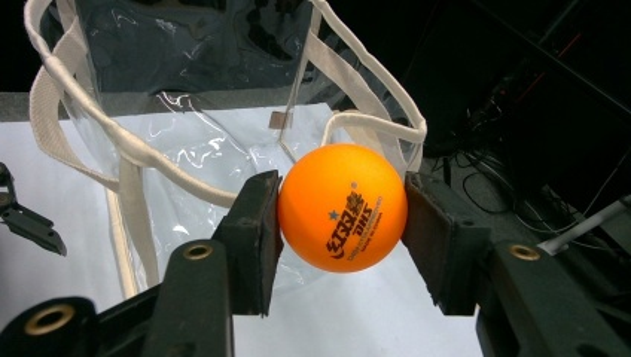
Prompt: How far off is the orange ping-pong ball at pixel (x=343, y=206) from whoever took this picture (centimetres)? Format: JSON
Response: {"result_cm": 8}

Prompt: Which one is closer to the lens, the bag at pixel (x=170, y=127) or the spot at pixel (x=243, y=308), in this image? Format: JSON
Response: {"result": "spot at pixel (x=243, y=308)"}

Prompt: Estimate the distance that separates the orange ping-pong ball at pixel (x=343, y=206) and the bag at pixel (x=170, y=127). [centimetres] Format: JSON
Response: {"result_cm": 38}

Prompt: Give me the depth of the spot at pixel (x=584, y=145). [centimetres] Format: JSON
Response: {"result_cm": 124}

